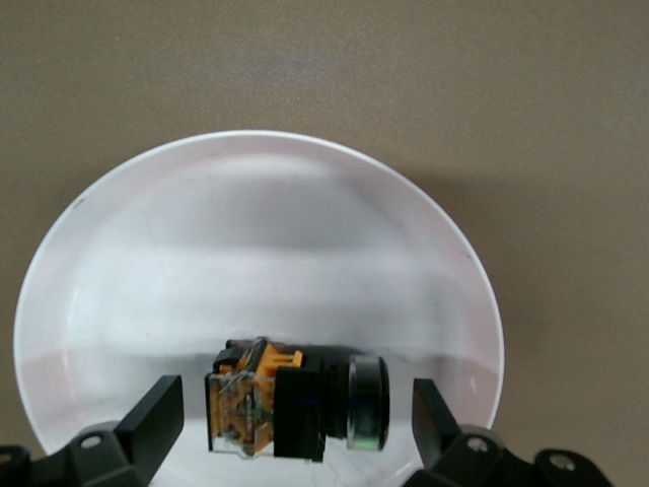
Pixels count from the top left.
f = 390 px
lateral correction for the orange switch at x=269, y=401 = left
